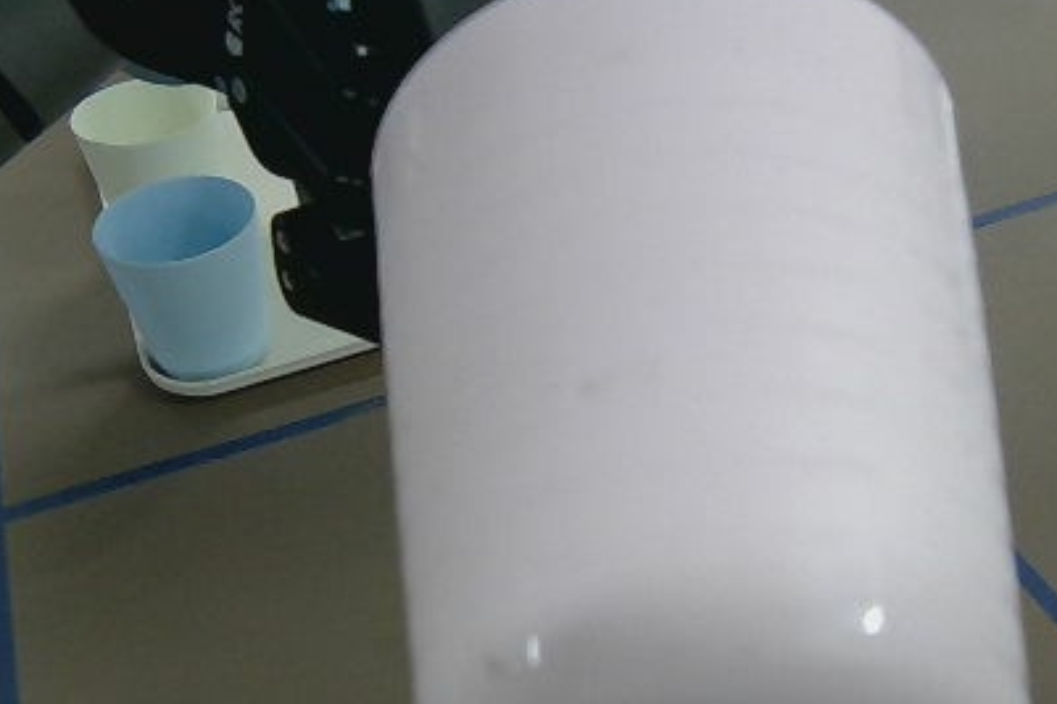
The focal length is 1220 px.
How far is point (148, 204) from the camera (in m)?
0.61
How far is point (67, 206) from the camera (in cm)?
75.5
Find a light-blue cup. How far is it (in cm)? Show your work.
Position in the image: (177, 241)
Edge pixels: (163, 179), (214, 376)
Apparent size = √((214 - 163)² + (376 - 179)²) = 203 px
Actual size ≈ 10.3 cm
Depth = focal length × actual size / apparent size = 1220 × 10.3 / 203 = 61.9 cm
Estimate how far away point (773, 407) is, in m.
0.13
